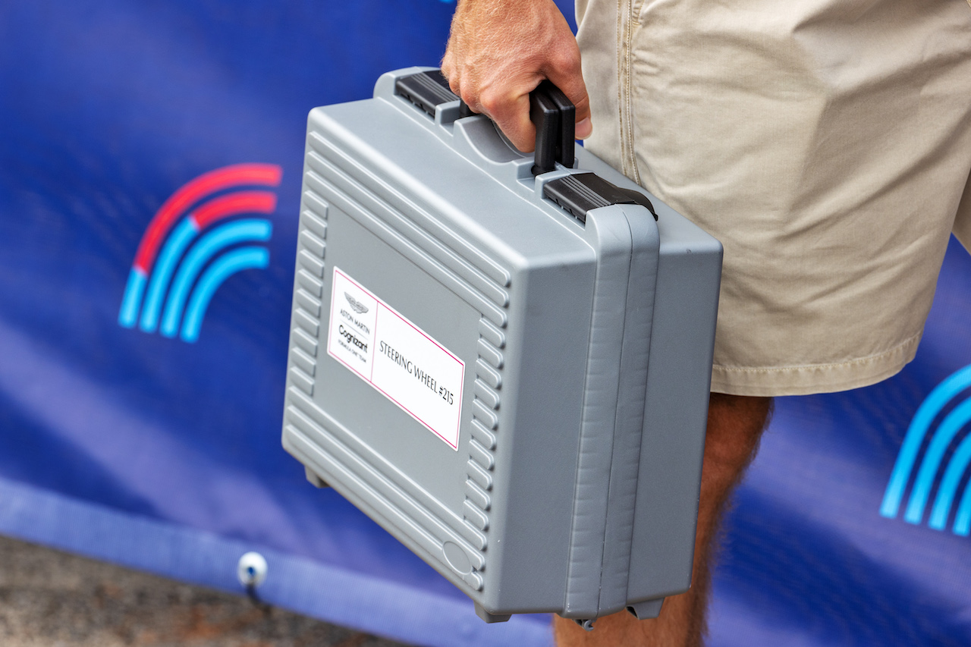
Prompt: The gray plastic case — depth, in metres? Digits only.
Response: 1.42

Prompt: Between the spot at [319, 435] and the spot at [61, 96], how much farther out is the latter, in metres? Digits only.
Response: 0.61

Prompt: Tell me the distance from the camera to the white label sticker. (in metres) Digits only.
Response: 1.56

Prompt: Determine the distance from the spot at [61, 96] to the white label sticker at [395, 359]. (in metres) Digits only.
Response: 0.93

Prompt: The spot at [916, 155] is how far from the camera, in metres? Digits only.
Response: 1.56

